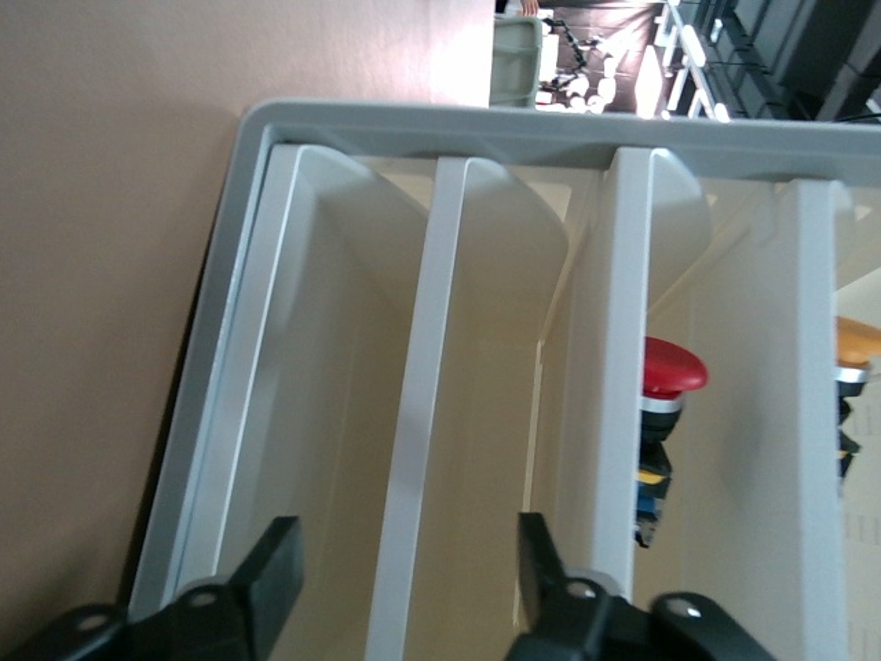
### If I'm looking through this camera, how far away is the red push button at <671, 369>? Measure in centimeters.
Approx. 19.3 centimetres

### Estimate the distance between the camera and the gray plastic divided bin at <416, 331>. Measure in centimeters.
Approx. 19.3 centimetres

